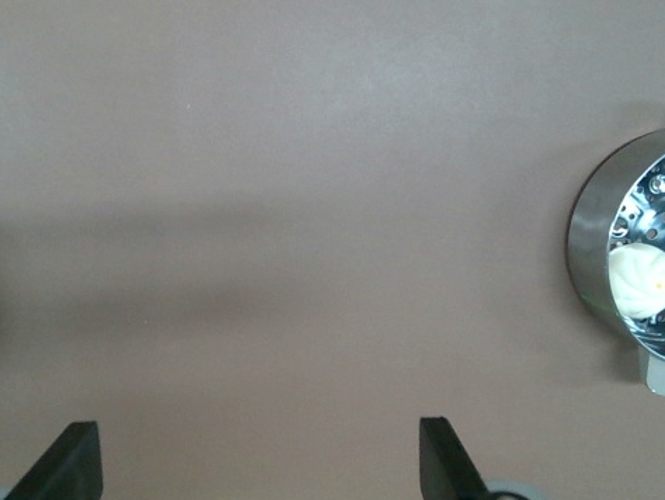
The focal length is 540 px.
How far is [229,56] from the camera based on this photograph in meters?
0.538

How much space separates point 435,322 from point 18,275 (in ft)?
1.514

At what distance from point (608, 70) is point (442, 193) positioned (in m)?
0.207

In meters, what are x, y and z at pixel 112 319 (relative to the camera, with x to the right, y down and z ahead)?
(-0.244, 0.077, 0.590)

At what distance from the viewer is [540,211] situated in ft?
1.941

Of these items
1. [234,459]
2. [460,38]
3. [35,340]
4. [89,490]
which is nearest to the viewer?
[89,490]

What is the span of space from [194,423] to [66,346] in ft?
0.553

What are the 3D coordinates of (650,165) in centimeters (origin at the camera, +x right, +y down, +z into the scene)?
(29.0, -7.8, 50.9)

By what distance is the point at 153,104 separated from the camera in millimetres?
543

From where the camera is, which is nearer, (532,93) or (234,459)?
(532,93)

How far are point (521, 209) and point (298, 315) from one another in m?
0.265

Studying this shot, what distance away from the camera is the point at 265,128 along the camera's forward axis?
55.5cm

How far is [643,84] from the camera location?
568mm

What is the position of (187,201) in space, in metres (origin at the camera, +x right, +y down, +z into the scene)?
(-0.154, -0.052, 0.567)

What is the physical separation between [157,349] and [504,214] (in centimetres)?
40.7

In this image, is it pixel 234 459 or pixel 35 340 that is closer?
pixel 35 340

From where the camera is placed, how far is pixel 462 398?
63.4cm

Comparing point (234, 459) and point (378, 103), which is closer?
point (378, 103)

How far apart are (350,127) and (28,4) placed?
347 mm

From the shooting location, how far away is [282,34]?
1.758 feet

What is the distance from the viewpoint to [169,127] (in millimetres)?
549

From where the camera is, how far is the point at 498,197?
23.05 inches

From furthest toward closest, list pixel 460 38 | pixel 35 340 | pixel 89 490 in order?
pixel 35 340 → pixel 460 38 → pixel 89 490
